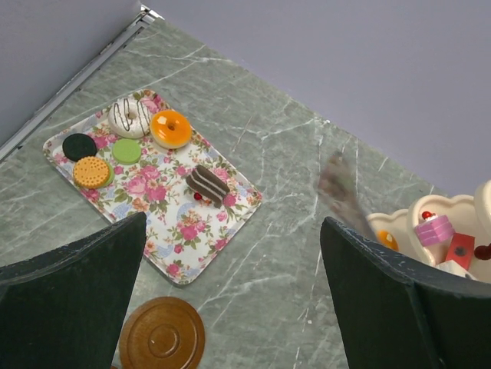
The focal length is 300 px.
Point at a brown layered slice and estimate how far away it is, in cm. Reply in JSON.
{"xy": [202, 180], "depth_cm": 48.3}
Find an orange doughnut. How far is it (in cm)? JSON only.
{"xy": [171, 130], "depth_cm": 50.2}
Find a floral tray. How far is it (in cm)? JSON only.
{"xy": [188, 231], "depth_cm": 47.1}
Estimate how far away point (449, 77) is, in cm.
56.1
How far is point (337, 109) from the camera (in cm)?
69.3
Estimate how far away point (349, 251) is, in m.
0.106
